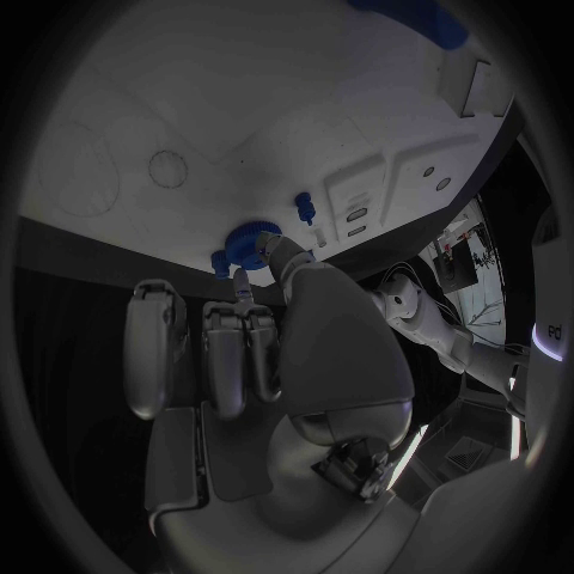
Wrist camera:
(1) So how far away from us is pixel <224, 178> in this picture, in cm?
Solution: 9.1 cm.
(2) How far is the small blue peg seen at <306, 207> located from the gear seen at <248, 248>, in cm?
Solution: 6.4 cm.
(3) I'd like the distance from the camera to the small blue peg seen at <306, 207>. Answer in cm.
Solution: 12.4 cm.
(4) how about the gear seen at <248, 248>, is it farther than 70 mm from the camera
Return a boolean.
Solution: True
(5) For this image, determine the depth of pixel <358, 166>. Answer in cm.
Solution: 10.5 cm.
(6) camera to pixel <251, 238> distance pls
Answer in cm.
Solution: 14.4 cm.
